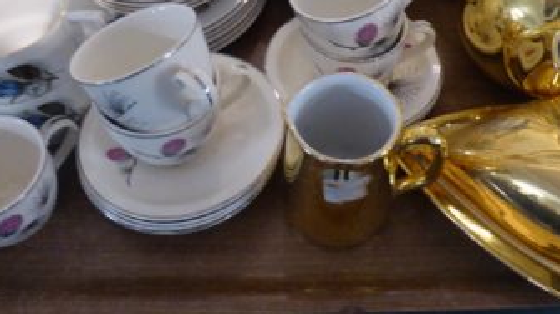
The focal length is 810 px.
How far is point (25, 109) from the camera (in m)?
0.572
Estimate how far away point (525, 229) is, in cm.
52.9
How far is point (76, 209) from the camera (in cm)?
57.1
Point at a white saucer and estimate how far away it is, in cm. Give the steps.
Location: (199, 174)
Opposite edges: (92, 201), (283, 132)
Span in the image = √((283 − 92)² + (201 − 132)²) = 203 px
Physical span ≈ 13.9 cm
Depth = focal length × physical span ÷ span in the image = 810 × 13.9 ÷ 203 = 55.5 cm
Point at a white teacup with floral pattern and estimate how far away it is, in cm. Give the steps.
Location: (149, 69)
Opposite edges: (71, 62), (213, 75)
Span in the image = √((213 − 71)² + (75 − 62)²) = 143 px
Physical span ≈ 9.3 cm
Depth = focal length × physical span ÷ span in the image = 810 × 9.3 ÷ 143 = 52.7 cm
